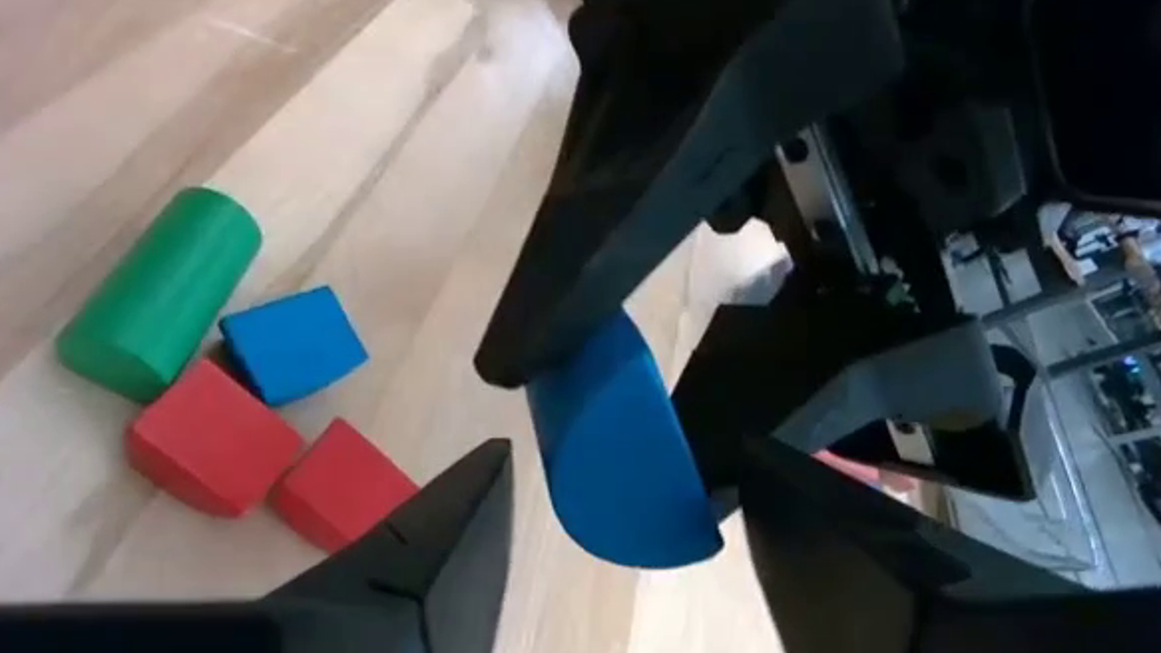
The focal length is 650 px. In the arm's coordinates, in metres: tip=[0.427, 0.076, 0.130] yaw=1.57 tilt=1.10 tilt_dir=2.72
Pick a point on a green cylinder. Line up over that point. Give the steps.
Green cylinder: pixel (158, 281)
Going straight down, the gripper lands at: (317, 601)
Offset right in the picture ≈ -0.072 m
Offset up in the picture ≈ 0.069 m
Picture right, in the arm's axes = (cos(yaw), sin(yaw)) = (cos(1.57), sin(1.57)) = (0.001, 1.000)
Picture up, in the arm's axes = (-sin(yaw), cos(yaw)) = (-1.000, 0.001)
Move = offset right × picture right + offset up × picture up = -0.072 × (0.001, 1.000) + 0.069 × (-1.000, 0.001) = (-0.069, -0.072) m
Target = tip + move = (0.427, 0.076) + (-0.069, -0.072) = (0.358, 0.004) m
Distance to move = √((-0.069)² + (-0.072)²) = 0.100 m
Lined up to begin with (within 0.02 m)? 0.100 ≥ 0.02, so no
